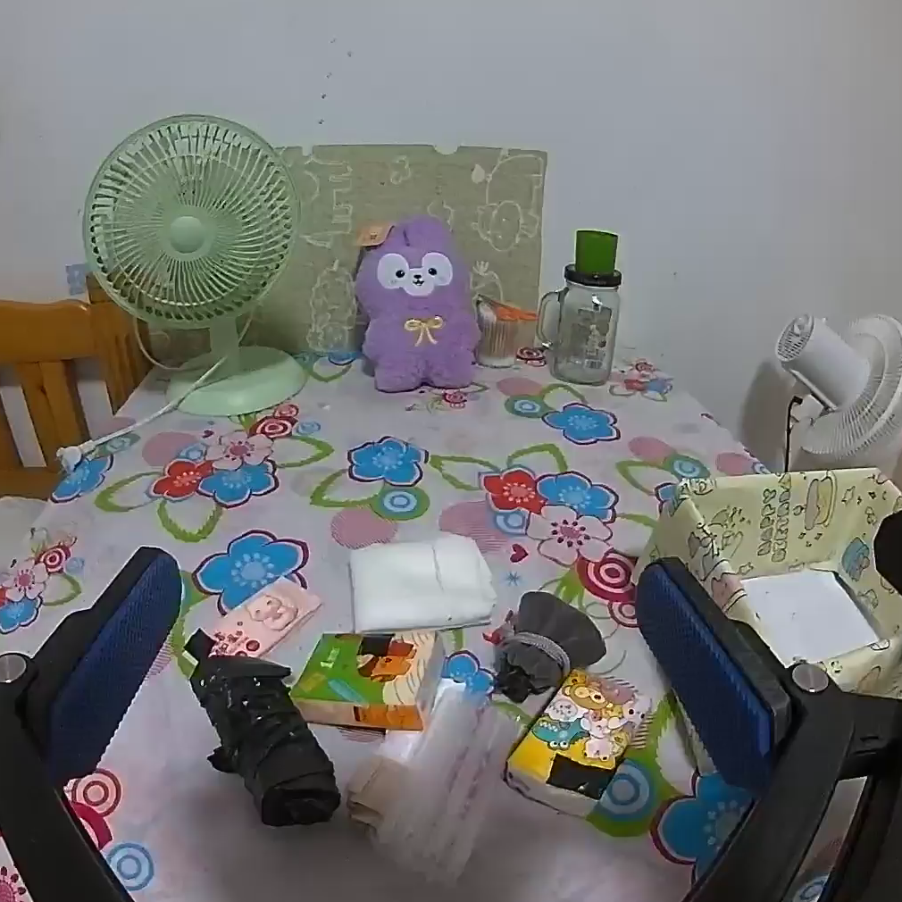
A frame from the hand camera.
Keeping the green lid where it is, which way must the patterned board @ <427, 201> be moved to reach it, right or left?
right
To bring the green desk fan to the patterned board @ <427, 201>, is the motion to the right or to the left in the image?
right
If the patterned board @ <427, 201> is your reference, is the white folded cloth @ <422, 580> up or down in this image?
down
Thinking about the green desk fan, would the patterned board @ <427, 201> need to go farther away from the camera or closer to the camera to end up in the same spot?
closer
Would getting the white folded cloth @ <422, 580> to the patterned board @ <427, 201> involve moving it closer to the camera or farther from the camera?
farther
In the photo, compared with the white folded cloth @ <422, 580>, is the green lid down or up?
up
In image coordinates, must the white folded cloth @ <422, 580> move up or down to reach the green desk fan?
up
